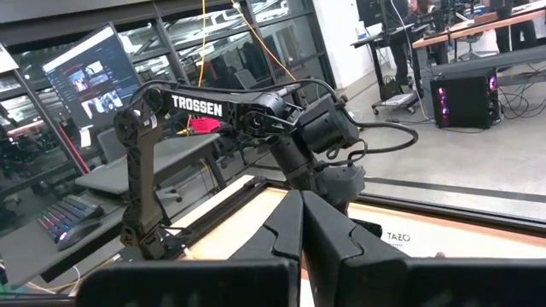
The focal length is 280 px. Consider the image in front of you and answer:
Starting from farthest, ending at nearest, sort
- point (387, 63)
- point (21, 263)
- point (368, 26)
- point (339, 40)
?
point (339, 40), point (387, 63), point (368, 26), point (21, 263)

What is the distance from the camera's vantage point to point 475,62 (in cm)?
270.8

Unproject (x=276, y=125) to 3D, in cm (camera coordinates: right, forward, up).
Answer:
(-0.1, 39.8, 4.3)

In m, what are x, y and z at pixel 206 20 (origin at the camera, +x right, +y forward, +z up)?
(-1.089, 4.170, 2.068)

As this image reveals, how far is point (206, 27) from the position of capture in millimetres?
4180

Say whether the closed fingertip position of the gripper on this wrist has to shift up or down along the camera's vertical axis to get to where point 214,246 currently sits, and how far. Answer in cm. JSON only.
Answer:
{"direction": "down", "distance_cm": 21.1}

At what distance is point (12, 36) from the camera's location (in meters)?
3.055

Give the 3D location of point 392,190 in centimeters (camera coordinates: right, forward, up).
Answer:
(94.5, 223.4, -29.0)

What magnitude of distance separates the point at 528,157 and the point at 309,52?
399.4cm

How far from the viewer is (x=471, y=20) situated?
8.989 ft

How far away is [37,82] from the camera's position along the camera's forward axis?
126.68 inches

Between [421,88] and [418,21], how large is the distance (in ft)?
2.653

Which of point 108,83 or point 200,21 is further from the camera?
point 200,21

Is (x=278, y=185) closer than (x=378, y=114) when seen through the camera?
Yes

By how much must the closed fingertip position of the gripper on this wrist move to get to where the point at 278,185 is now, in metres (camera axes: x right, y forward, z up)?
(-0.006, 0.758, -0.077)

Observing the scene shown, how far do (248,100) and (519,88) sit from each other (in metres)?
3.962

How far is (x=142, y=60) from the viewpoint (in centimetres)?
374.7

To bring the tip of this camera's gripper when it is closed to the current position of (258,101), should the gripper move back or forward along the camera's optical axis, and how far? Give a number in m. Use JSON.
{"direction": "forward", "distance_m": 0.301}

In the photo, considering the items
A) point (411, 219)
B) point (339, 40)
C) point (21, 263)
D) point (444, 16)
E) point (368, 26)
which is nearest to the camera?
point (411, 219)

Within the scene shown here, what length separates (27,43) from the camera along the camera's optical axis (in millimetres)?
3132

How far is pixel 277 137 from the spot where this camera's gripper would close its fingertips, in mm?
307

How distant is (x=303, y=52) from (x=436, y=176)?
147.15 inches

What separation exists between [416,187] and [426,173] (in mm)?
217

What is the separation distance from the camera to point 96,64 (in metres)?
1.074

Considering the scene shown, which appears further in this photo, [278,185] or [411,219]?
[278,185]

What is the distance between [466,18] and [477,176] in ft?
5.900

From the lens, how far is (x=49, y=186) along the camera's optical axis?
337.3 cm
